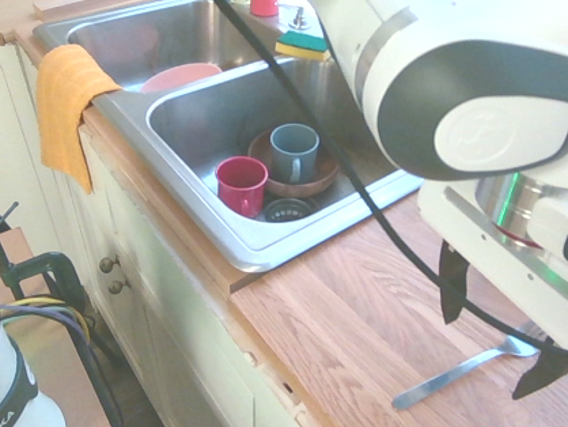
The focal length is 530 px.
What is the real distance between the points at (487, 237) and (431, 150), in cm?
16.9
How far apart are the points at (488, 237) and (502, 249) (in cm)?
1.4
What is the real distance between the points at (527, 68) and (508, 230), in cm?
15.1
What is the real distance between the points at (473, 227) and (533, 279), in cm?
5.7
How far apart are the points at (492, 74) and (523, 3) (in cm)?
4.3
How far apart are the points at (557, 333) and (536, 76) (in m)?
0.209
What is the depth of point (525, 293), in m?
0.379
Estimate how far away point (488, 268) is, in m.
0.407
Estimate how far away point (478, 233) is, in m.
0.407
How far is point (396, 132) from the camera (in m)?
0.273
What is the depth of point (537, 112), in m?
0.256
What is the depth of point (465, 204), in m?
0.417
